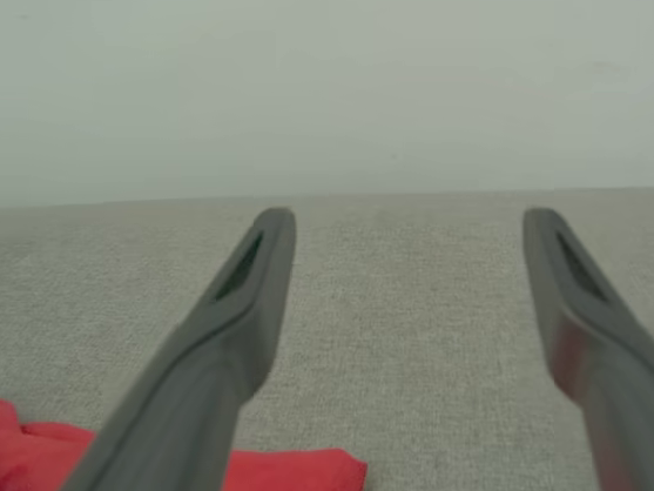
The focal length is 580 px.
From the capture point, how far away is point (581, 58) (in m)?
0.571

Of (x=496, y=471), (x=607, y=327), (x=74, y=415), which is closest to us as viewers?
(x=607, y=327)

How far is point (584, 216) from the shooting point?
1.394ft

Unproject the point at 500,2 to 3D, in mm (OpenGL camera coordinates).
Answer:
(178, 252, -562)

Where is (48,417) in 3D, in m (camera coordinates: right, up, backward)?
(-0.138, -0.085, -0.314)

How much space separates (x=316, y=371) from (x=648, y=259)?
22.9 cm

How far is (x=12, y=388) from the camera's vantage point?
0.337 metres

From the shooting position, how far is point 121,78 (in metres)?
0.703

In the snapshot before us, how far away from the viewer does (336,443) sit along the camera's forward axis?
0.272m

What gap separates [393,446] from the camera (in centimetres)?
26.4

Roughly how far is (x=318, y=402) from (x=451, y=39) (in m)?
0.443

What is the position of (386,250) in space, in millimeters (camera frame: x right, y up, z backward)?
(42, -3, -407)

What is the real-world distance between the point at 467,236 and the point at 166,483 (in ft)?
1.206

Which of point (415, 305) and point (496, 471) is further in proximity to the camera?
point (415, 305)

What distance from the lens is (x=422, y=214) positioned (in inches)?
18.13

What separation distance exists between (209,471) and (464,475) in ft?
0.653

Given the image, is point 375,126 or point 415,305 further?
point 375,126

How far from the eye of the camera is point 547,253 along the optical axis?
0.091m

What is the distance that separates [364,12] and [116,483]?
602 millimetres

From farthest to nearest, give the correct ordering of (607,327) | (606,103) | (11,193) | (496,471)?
(11,193), (606,103), (496,471), (607,327)

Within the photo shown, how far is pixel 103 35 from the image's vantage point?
68.1 cm

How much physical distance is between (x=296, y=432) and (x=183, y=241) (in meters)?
0.227

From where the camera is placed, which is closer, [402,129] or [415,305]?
[415,305]
